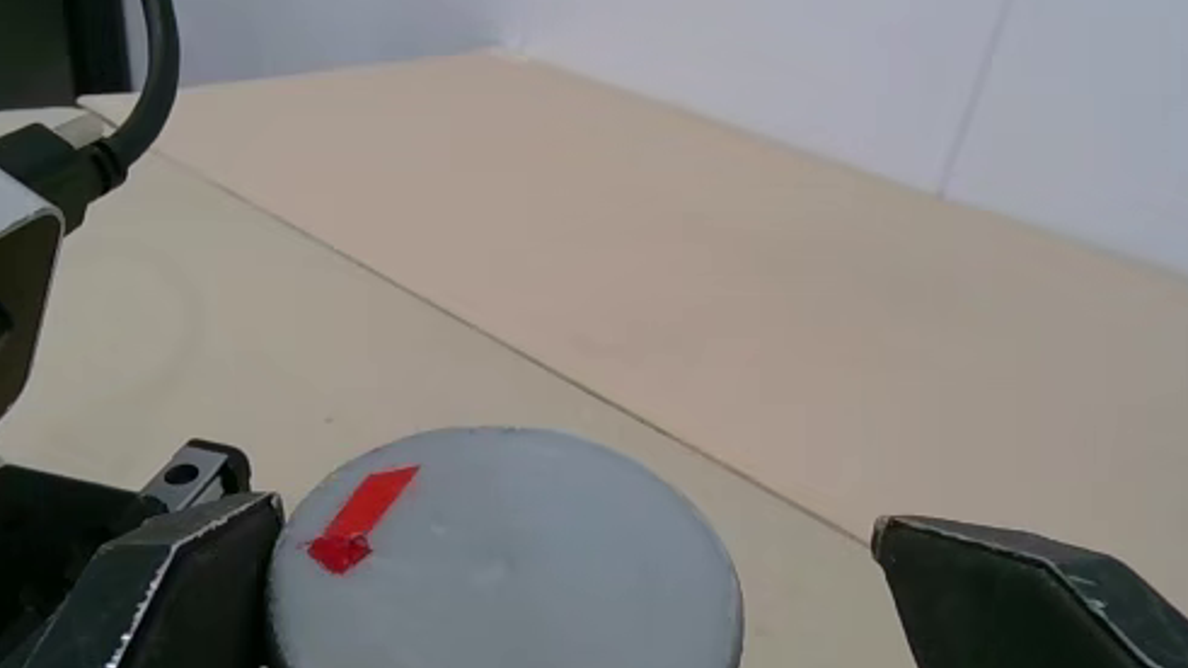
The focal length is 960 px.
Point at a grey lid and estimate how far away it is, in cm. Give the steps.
Location: (518, 666)
Endpoints: (274, 631), (741, 631)
Size in the image = 741 - 274 = 467 px
True size ≈ 4.4 cm
Distance = focal length · true size / size in the image = 960 · 4.4 / 467 = 9.0 cm
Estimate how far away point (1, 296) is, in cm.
12.1
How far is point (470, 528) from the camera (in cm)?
9.6
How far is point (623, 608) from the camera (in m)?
0.090
